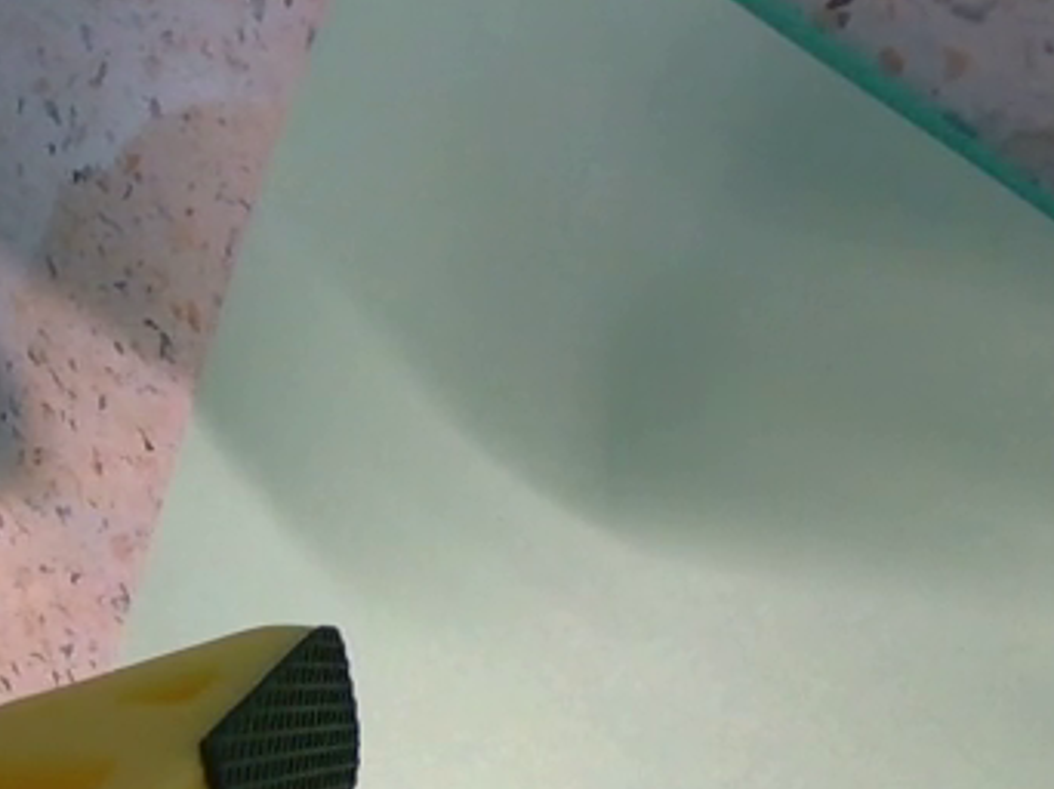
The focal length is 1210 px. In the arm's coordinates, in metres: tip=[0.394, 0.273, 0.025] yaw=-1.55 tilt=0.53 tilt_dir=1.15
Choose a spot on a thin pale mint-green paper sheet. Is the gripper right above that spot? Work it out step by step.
Thin pale mint-green paper sheet: pixel (722, 463)
Going straight down, the gripper lands at: (801, 601)
Error right in the image ≈ -0.007 m
Error up in the image ≈ 0.011 m
Image right, in the arm's axes = (cos(yaw), sin(yaw)) = (cos(-1.55), sin(-1.55)) = (0.021, -1.000)
Image up, in the arm's axes = (-sin(yaw), cos(yaw)) = (1.000, 0.021)
Move = error right × image right + error up × image up = -0.007 × (0.021, -1.000) + 0.011 × (1.000, 0.021) = (0.011, 0.007) m
Goal = tip + move = (0.394, 0.273) + (0.011, 0.007) = (0.405, 0.280) m
Length of the move = √(0.011² + 0.007²) = 0.013 m
Lined up (within 0.02 m)? 0.013 < 0.02, so yes
